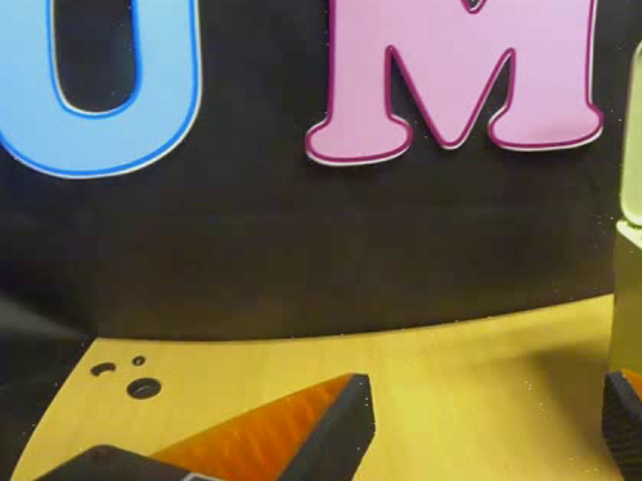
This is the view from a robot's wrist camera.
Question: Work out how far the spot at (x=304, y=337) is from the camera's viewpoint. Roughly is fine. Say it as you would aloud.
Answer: seventy centimetres

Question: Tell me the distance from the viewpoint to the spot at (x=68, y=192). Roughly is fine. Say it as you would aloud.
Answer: fifty-five centimetres

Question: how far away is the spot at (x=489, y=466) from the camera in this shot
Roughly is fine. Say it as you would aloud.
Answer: forty-four centimetres

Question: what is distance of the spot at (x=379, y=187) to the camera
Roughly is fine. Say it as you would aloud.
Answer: fifty-six centimetres

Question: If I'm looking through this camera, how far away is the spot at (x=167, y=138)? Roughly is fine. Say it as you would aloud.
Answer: fifty-one centimetres

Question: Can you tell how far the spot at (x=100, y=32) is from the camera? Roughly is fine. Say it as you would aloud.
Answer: forty-five centimetres

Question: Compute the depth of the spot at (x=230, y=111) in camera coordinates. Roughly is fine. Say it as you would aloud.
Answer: fifty centimetres

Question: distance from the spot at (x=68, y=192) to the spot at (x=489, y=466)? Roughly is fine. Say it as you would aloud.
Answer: fifty-eight centimetres

